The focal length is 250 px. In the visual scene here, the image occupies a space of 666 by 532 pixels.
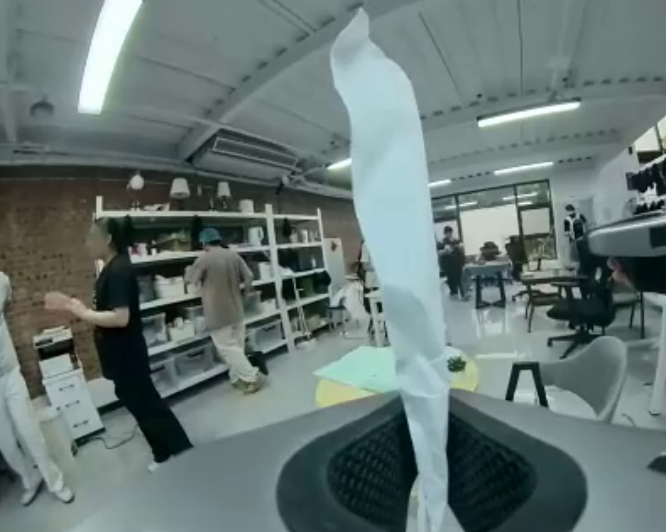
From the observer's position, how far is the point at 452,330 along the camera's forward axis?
9.873ft

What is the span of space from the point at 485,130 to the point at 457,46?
6.801 ft

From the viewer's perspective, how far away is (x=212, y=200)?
10.134 feet

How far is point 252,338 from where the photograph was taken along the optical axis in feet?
10.065

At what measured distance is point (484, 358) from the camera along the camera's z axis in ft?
6.742

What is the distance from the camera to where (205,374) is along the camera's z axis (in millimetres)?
2677

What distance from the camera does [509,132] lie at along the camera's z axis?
3.186 meters

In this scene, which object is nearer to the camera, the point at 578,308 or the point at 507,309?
the point at 578,308

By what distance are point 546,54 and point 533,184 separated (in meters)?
3.322

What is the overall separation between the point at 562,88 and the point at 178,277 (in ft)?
15.521

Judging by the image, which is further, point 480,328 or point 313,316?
point 313,316

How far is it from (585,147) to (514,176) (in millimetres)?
1512

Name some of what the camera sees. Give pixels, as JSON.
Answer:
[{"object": "sheet", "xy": [386, 211]}]

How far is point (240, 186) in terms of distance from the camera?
3.885m

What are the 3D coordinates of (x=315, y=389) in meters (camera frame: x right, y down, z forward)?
(-0.210, 1.165, 2.356)

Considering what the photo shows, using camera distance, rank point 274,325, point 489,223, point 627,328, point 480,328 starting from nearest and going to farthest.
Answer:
point 627,328, point 480,328, point 274,325, point 489,223

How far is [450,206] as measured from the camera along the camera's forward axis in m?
4.905

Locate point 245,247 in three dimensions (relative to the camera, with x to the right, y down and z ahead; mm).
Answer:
(-1067, -224, 3222)
